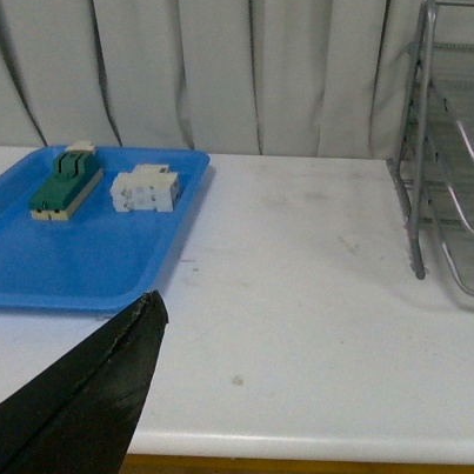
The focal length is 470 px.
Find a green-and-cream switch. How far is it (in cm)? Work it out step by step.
Location: (62, 180)
Edges: (51, 174), (85, 199)
Apparent size = √((85 - 51)² + (199 - 174)²) = 42 px
True size ≈ 5.8 cm
Distance from the camera = focal length · true size / apparent size = 470 · 5.8 / 42 = 64.9 cm
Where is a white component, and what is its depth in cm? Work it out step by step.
Location: (144, 191)
Edges: (111, 188), (180, 188)
Apparent size = 180 - 111 = 69 px
True size ≈ 8.5 cm
Distance from the camera = focal length · true size / apparent size = 470 · 8.5 / 69 = 57.9 cm
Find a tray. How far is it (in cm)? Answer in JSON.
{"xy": [25, 264], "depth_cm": 51.3}
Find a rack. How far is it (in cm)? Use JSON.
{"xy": [418, 145], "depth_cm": 51.7}
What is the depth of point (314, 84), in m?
0.678
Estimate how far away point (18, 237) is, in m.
0.554
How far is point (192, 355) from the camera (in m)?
0.408
